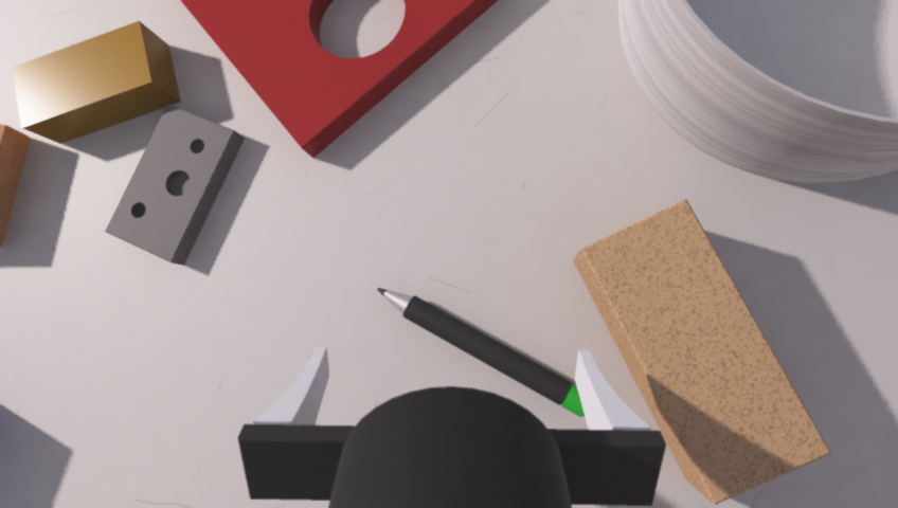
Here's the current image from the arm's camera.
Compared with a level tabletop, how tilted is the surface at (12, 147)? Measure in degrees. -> 74 deg
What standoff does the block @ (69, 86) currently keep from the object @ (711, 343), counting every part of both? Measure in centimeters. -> 20.9 cm
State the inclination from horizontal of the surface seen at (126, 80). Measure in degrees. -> 0 deg
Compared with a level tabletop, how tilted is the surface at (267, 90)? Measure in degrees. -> 0 deg
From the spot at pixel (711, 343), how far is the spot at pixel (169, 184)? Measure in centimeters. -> 24.6 cm
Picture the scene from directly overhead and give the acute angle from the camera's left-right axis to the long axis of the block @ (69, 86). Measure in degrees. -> 16 deg
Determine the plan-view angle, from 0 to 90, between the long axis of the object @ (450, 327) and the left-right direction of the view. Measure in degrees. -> 29 deg
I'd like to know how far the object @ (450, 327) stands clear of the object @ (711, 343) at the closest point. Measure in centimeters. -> 1.8 cm
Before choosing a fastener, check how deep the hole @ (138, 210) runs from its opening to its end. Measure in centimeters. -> 0.5 cm
